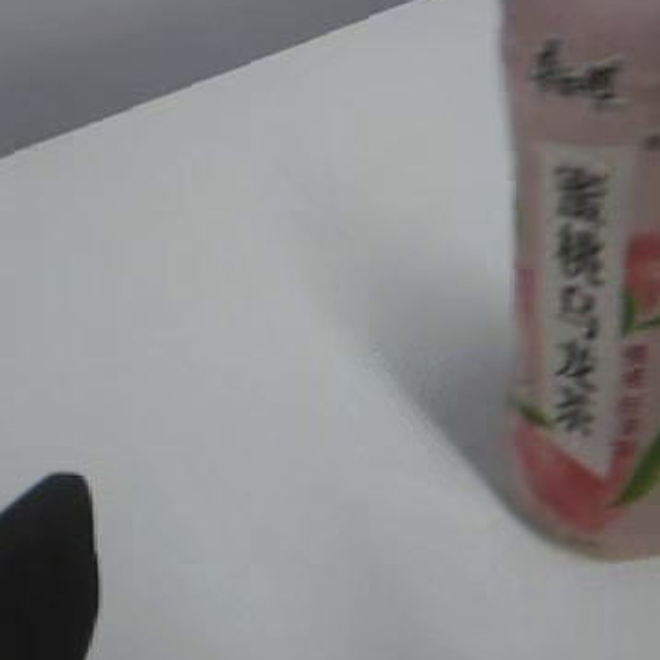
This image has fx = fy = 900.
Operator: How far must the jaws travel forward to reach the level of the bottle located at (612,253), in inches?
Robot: around 2 in
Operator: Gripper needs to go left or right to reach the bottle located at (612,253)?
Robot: right
